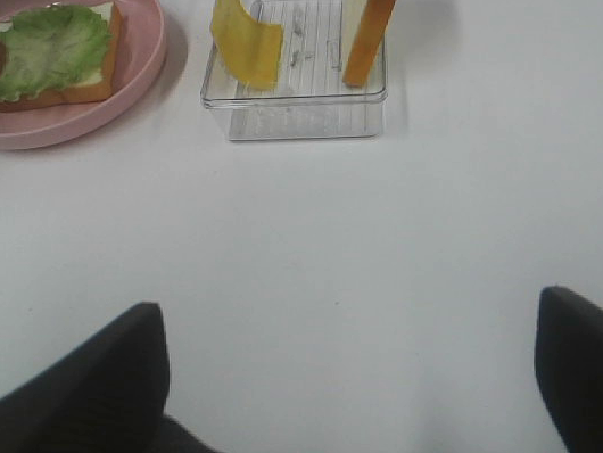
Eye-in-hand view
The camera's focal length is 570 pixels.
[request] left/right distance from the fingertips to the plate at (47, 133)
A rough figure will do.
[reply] 217 millimeters left
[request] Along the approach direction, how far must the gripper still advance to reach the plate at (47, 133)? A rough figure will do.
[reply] 324 millimeters
